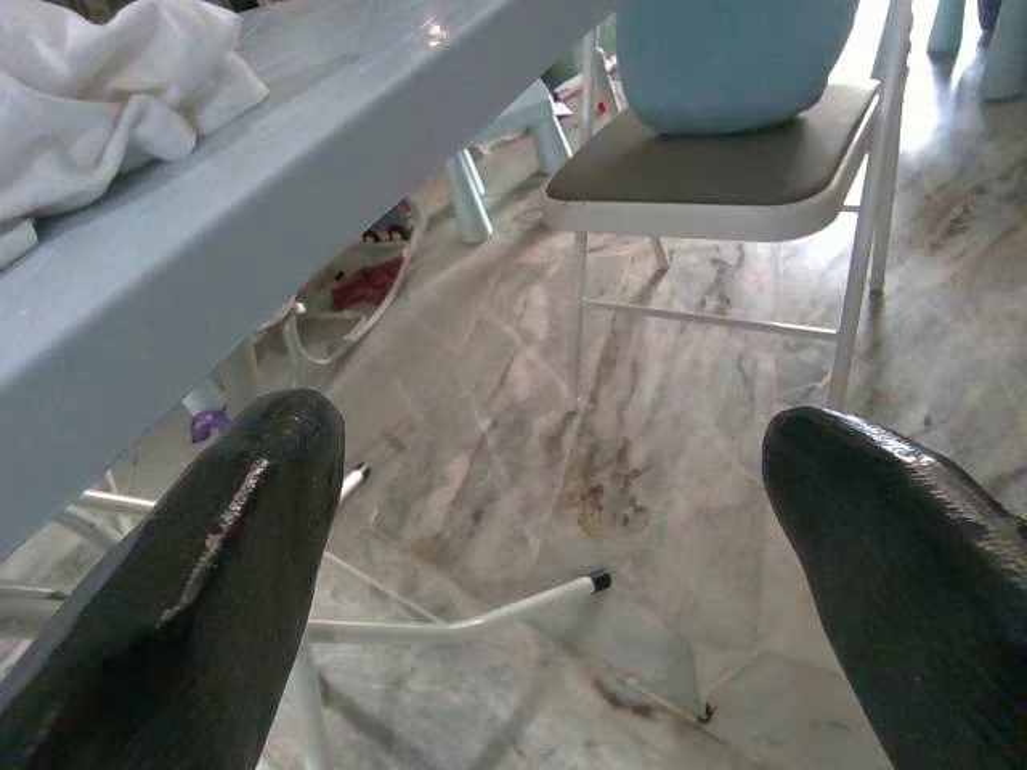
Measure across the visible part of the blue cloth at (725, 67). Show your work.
True size: about 25.8 cm
Endpoints: (620, 67), (832, 67)
Size in pixels = 832 - 620 = 212 px
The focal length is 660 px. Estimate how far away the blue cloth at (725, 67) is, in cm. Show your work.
Distance = focal length * true size / size in pixels = 660 * 25.8 / 212 = 80.3 cm
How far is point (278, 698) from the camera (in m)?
0.079
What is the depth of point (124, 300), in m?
0.213
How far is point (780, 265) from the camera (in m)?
1.261
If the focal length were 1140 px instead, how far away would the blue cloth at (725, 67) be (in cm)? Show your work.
Distance = focal length * true size / size in pixels = 1140 * 25.8 / 212 = 138.7 cm
